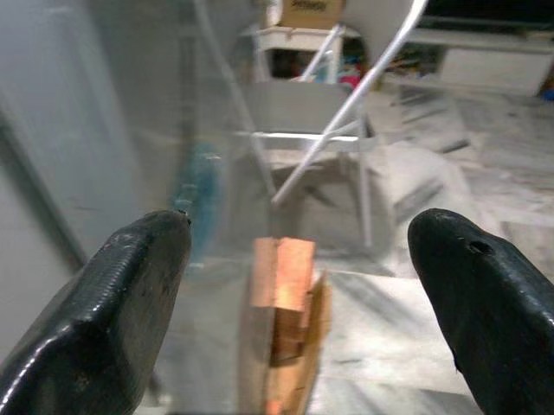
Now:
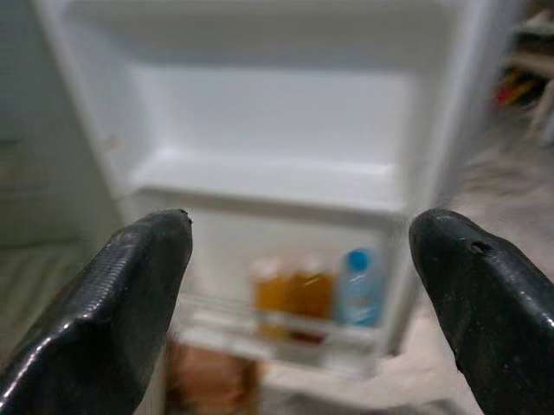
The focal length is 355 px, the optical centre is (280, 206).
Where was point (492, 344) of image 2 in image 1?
on the gripper
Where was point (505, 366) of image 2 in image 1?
on the gripper
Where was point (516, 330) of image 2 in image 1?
on the gripper
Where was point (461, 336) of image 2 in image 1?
on the gripper
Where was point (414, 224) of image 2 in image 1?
on the gripper
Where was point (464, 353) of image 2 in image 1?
on the gripper
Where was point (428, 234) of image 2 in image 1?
on the gripper
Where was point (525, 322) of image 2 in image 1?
on the gripper
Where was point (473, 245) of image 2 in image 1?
on the gripper
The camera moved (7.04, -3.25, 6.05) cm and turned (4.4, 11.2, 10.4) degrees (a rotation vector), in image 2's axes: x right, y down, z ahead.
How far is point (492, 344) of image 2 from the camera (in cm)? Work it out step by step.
In image 1: it moves with the camera, so can't triangulate
Estimated depth ≈ 6.8 cm
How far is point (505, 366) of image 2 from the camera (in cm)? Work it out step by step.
In image 1: it moves with the camera, so can't triangulate
Estimated depth ≈ 6.6 cm
